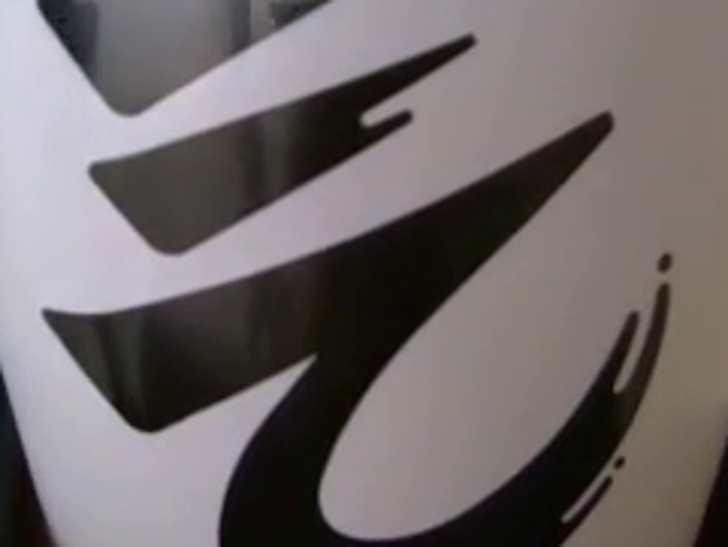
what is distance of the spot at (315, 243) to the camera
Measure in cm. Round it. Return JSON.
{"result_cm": 6}
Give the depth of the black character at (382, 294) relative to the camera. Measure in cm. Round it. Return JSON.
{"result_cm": 6}
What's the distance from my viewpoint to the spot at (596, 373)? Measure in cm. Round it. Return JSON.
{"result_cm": 7}
